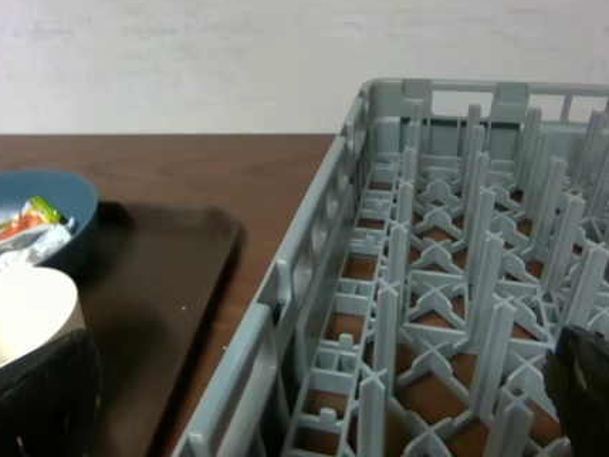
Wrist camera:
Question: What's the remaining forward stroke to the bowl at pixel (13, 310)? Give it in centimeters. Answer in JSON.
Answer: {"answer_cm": 13.0}

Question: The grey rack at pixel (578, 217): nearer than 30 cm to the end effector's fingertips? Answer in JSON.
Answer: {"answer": true}

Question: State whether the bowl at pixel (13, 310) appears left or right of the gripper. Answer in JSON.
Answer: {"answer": "left"}

